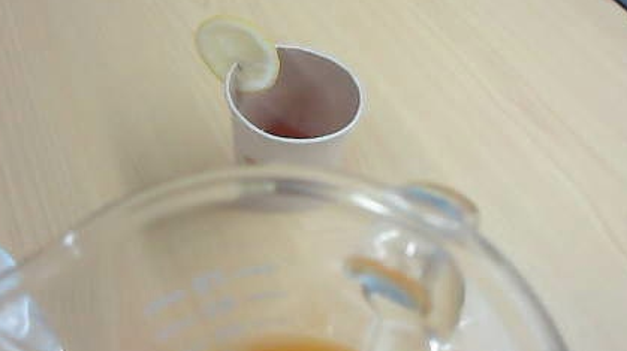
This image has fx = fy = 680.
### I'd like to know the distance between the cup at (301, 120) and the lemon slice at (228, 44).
Approximately 2.9 inches.

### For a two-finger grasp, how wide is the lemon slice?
Approximately 2.0 inches.

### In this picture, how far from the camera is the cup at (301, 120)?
Approximately 16.5 inches.

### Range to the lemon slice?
Approximately 14.5 inches.

